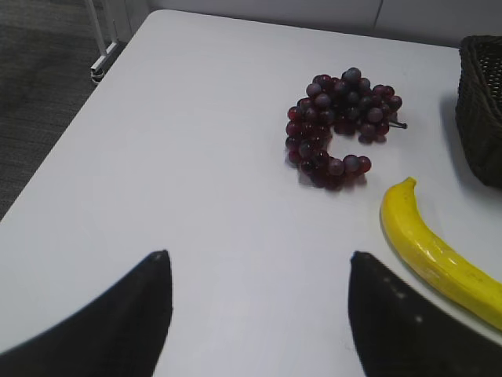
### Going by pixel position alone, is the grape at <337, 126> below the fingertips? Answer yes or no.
no

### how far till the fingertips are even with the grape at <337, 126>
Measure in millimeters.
403

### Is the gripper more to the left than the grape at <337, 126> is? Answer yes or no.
yes

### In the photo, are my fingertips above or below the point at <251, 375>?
above

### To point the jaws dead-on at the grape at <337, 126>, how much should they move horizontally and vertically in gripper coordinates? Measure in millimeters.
right 108, down 43

